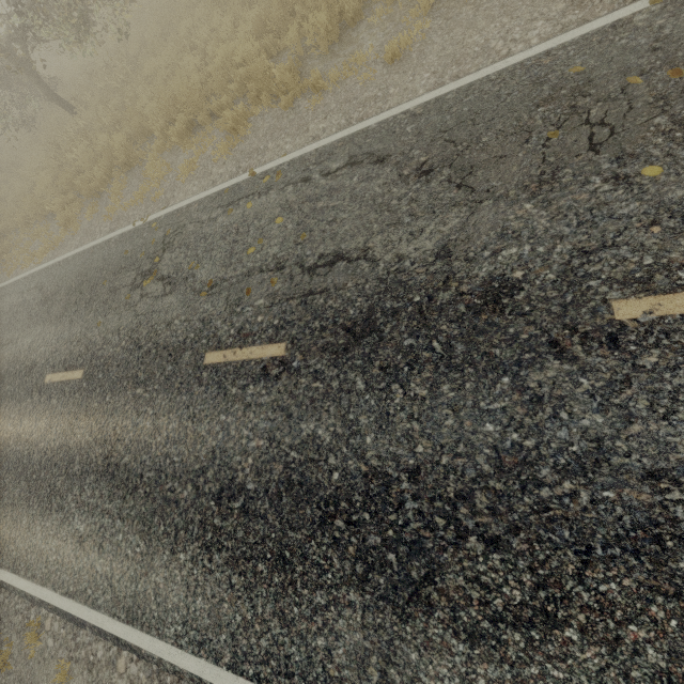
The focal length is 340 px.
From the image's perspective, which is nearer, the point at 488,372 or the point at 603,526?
the point at 603,526

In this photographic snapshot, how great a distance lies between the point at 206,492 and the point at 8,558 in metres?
5.10

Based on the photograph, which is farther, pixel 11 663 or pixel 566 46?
pixel 11 663

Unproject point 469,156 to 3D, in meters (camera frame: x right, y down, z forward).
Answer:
(1.55, -2.25, 4.15)

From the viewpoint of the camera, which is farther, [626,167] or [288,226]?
[288,226]

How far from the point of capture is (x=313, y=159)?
18.5ft

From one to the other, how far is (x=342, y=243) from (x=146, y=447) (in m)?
4.24

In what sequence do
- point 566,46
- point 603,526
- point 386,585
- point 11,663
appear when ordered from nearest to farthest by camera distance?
point 603,526 < point 386,585 < point 566,46 < point 11,663

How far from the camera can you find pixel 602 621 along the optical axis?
242 cm

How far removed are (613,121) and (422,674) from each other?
5.44 metres

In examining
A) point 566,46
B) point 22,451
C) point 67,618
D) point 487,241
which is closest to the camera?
point 487,241

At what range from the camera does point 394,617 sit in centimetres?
304

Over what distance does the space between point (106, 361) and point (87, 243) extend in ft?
16.0

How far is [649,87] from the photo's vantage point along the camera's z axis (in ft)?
11.2

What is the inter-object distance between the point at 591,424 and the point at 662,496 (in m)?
0.60

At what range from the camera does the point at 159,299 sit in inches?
250

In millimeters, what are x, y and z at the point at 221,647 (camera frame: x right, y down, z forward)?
(-1324, 3360, 3766)

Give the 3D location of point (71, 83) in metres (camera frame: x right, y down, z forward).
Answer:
(-11.99, -11.43, 15.14)

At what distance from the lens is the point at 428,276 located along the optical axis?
386cm

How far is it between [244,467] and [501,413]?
3.05m

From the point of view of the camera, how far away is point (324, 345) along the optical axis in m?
4.23

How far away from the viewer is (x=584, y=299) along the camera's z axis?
305cm

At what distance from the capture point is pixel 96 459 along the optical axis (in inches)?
227
